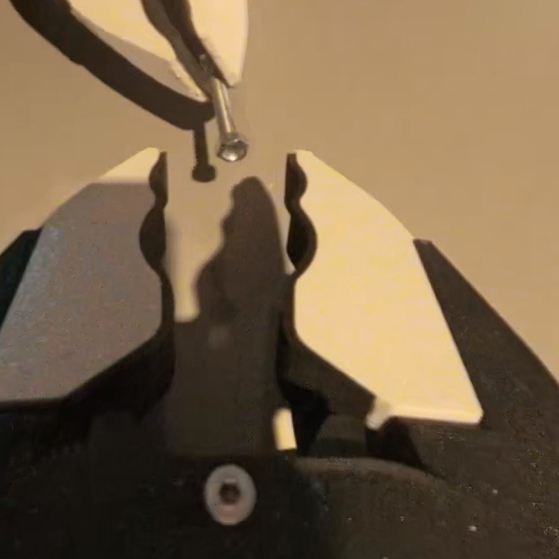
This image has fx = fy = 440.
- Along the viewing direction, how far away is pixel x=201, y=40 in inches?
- 5 in, roughly.
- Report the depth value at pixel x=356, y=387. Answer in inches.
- It's 3 in away.
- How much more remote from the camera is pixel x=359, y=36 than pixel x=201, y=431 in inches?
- My estimate is 2 in.
